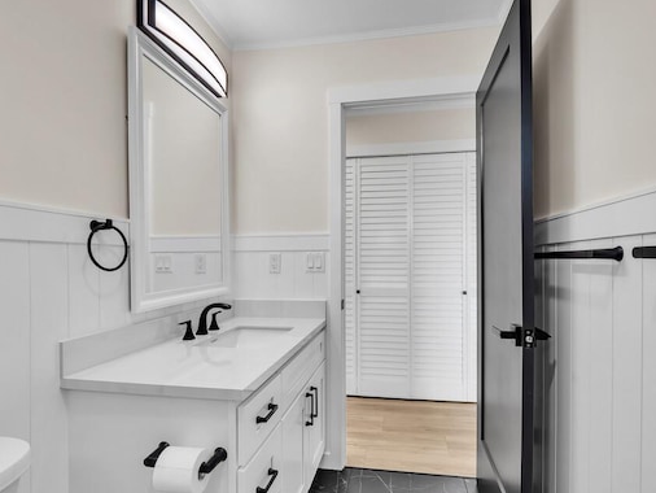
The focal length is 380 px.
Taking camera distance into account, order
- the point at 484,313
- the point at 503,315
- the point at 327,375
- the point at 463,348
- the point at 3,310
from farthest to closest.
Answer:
the point at 463,348, the point at 327,375, the point at 484,313, the point at 503,315, the point at 3,310

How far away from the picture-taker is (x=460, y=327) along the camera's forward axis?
9.70ft

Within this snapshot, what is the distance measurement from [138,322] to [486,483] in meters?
1.65

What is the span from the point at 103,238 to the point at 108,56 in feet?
2.10

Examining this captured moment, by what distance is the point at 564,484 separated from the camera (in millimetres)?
1135

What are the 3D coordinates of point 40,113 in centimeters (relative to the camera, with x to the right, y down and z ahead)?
(-81, -37, 116)

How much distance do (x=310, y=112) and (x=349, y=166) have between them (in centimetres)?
99

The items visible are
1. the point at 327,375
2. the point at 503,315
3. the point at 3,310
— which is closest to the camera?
the point at 3,310

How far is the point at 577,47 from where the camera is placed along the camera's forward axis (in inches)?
44.3

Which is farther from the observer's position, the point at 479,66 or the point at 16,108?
the point at 479,66

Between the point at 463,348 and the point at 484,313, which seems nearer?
the point at 484,313

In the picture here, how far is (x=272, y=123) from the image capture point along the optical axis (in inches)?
90.3

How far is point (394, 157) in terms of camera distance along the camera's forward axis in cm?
311

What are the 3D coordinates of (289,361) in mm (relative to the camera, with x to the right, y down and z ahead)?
(-145, 450, 1483)

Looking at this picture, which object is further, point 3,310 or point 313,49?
point 313,49

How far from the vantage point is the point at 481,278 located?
189 centimetres

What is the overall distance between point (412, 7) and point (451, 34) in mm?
279

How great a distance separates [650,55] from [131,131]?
158cm

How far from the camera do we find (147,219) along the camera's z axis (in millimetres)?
1566

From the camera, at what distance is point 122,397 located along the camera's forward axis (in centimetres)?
113

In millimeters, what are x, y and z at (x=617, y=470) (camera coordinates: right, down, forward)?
(714, 550, 867)

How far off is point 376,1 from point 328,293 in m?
1.52

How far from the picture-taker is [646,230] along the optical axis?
2.56ft
